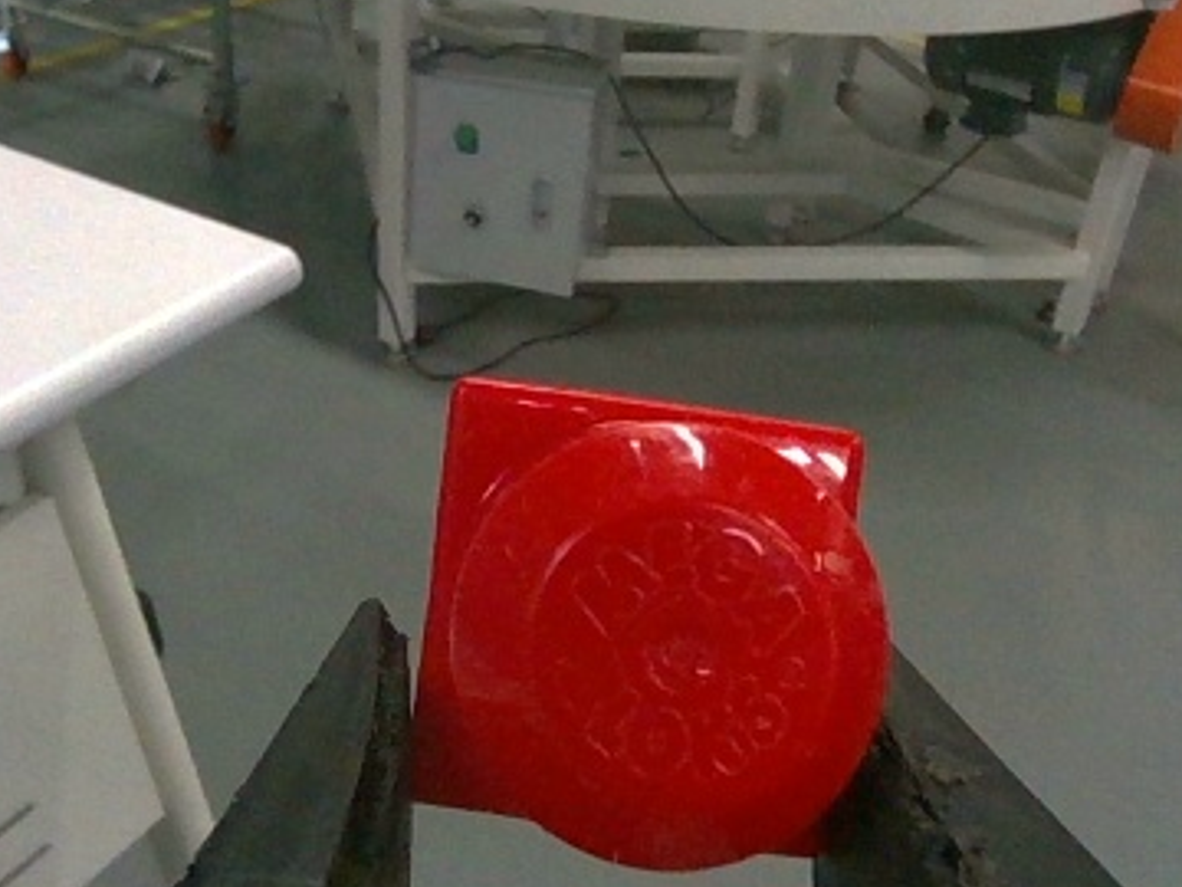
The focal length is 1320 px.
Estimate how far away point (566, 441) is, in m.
0.093
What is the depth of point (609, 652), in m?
0.079
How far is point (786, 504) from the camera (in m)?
0.082
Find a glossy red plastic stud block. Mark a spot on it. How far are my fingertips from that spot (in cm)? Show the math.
Where the fingertips would meet: at (592, 658), depth ≈ 10.1 cm
Glossy red plastic stud block: at (655, 645), depth ≈ 7.9 cm
Ahead = object depth − fingertip depth = 7.9 − 10.1 = -2.2 cm
Right of the fingertips ≈ 0.2 cm
Down from the fingertips ≈ -0.6 cm
Total distance = √(ahead² + right² + down²) = √((-2.2)² + 0.2² + (-0.6)²) = 2.3 cm
